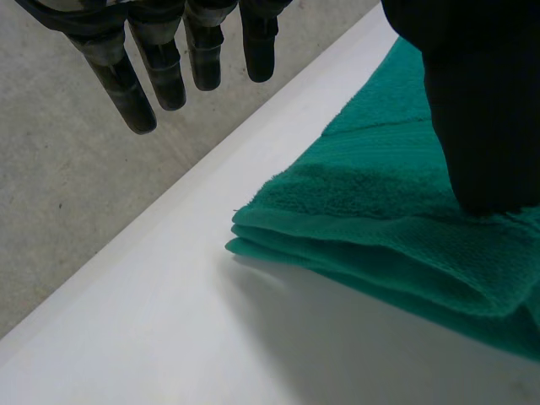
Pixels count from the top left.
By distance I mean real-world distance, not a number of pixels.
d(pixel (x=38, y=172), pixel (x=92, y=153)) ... 8.6 cm.
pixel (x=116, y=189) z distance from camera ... 58.7 cm.
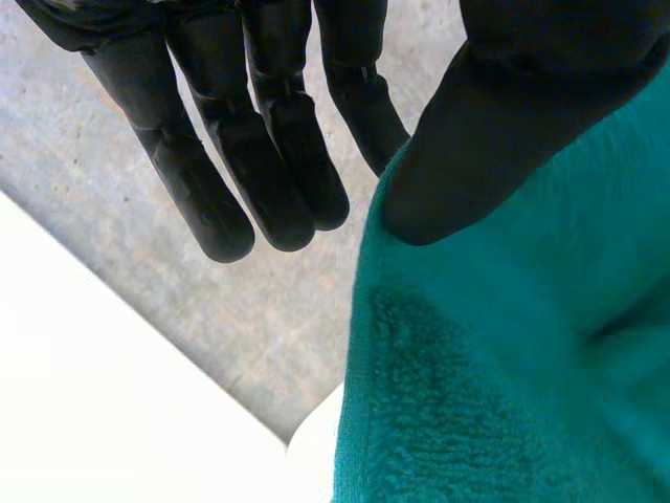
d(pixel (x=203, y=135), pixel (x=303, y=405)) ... 48.1 cm.
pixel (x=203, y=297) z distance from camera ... 67.9 cm.
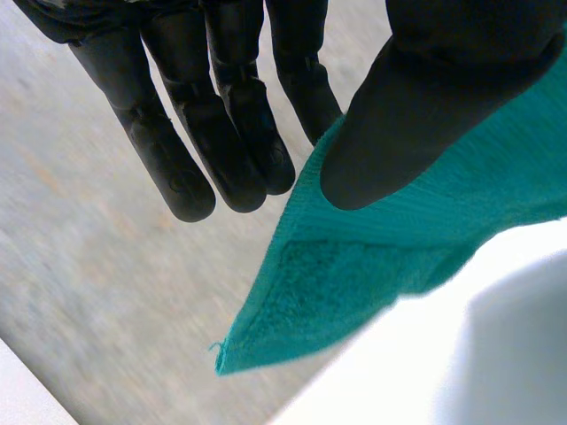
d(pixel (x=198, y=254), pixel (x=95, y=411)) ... 31.4 cm.
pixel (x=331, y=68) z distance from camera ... 68.0 cm.
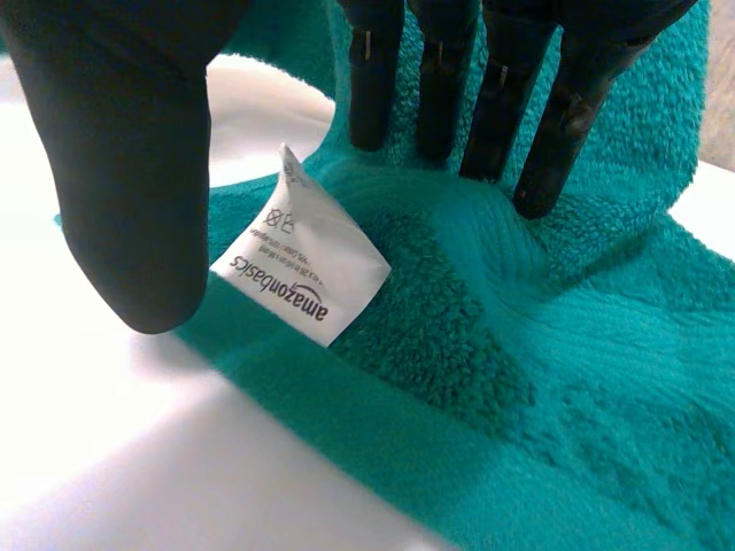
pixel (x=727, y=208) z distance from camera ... 40.8 cm.
